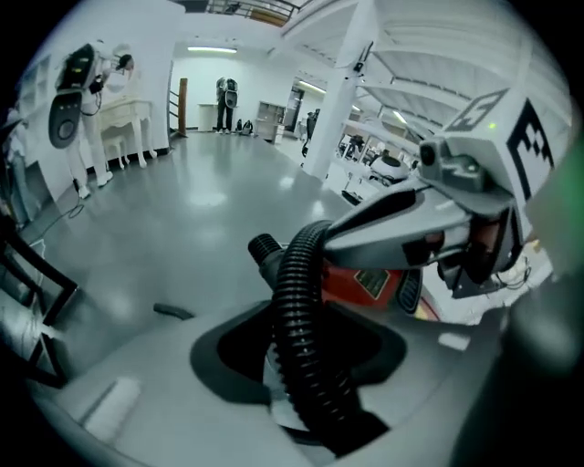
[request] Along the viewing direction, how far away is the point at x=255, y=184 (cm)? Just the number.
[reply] 120.4
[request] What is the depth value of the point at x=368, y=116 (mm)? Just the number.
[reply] 1091
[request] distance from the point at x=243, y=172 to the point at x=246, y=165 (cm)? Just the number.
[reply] 25.9
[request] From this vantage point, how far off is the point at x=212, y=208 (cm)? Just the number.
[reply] 85.4
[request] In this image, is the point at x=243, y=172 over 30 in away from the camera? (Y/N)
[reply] Y
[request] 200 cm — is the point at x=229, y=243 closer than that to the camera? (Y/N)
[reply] Y
